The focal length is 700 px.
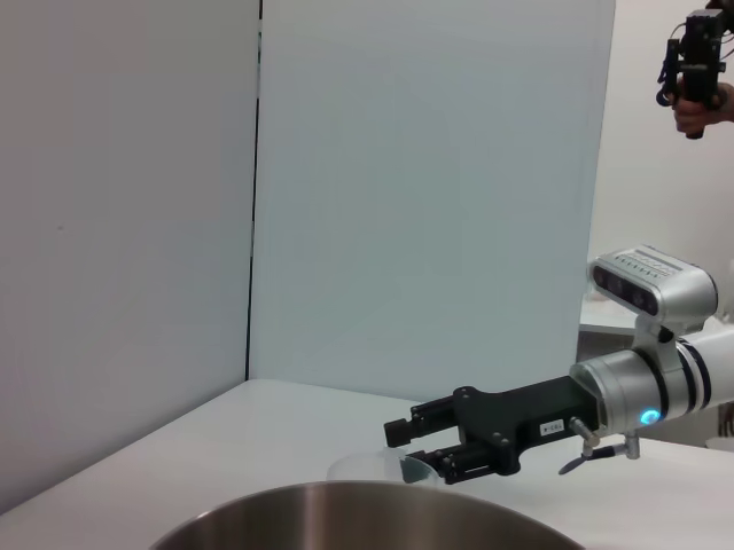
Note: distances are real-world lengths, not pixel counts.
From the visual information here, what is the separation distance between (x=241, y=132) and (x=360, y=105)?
0.474 feet

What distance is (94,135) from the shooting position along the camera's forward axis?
0.592m

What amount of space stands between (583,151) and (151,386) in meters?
0.523

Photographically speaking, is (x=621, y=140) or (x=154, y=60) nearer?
(x=154, y=60)

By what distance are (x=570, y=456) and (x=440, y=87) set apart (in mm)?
426

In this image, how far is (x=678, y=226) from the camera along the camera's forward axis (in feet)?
7.929

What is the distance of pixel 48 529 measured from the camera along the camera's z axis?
20.02 inches

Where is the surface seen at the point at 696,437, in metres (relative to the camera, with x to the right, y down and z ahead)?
(1.129, 0.535, 2.364)

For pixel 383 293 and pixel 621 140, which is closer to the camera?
pixel 383 293

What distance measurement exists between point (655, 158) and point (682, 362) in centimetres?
211.6

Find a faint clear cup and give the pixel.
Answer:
(374, 466)

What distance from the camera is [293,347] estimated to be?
0.892 metres

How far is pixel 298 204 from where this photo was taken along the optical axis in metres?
0.864

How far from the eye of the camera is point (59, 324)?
1.884 ft

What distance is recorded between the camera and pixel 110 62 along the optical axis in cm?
60.2

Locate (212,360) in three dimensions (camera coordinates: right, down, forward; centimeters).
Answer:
(-17.2, 9.7, 82.0)

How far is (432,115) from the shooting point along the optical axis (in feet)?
2.654

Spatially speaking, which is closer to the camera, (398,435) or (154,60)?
(398,435)
